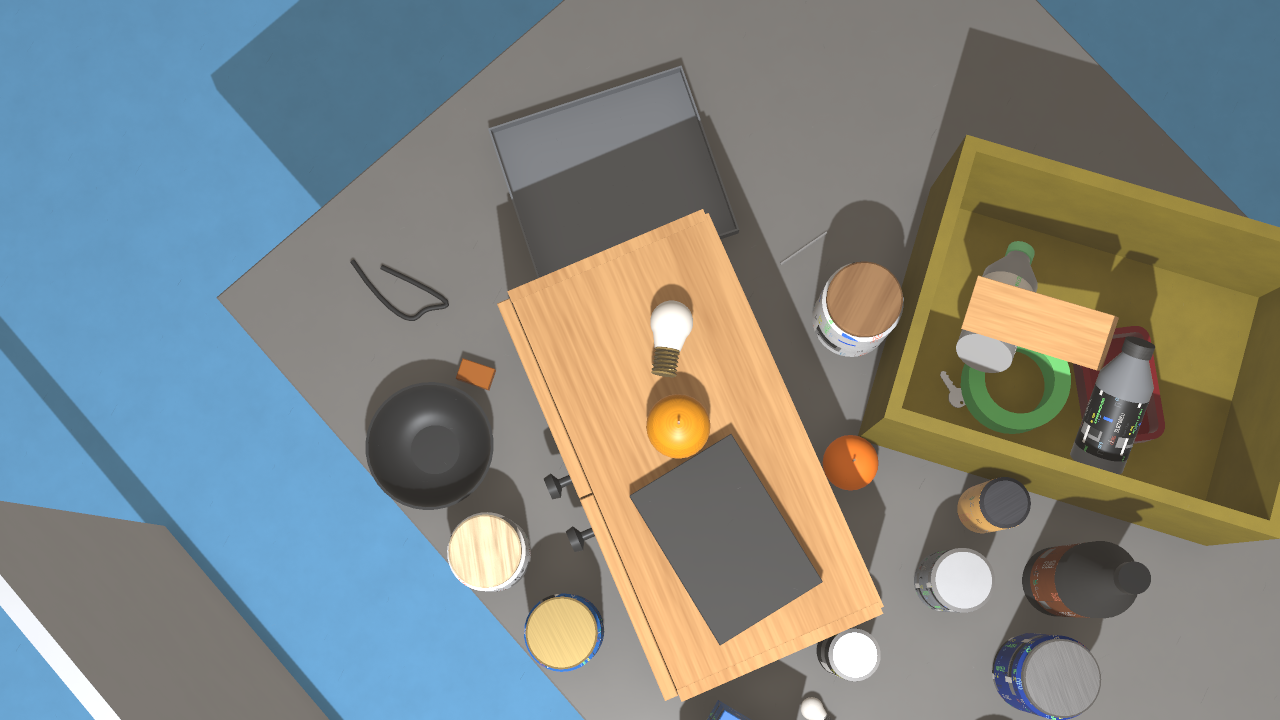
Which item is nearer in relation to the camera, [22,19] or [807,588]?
[807,588]

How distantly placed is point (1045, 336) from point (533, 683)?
3.890 feet

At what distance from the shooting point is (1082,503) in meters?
1.812

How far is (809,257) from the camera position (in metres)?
1.891

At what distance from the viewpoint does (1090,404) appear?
1.682 m

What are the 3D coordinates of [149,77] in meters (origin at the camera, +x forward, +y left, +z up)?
(2.705, 0.794, 0.457)

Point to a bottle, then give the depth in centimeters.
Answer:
[1116,408], 165.8 centimeters

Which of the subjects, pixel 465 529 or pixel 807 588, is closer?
pixel 807 588

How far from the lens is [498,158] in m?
1.891

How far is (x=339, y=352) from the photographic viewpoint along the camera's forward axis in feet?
6.168

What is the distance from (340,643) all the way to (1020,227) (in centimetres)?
126.7

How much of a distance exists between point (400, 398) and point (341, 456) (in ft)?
2.673

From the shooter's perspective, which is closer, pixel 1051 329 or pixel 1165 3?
pixel 1051 329

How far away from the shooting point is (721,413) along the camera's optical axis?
5.456 ft

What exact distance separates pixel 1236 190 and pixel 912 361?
1251 mm

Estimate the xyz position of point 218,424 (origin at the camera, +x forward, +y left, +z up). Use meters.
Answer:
(2.624, 0.662, -0.101)

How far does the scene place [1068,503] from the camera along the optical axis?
1.847 metres

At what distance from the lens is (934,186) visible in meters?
1.860
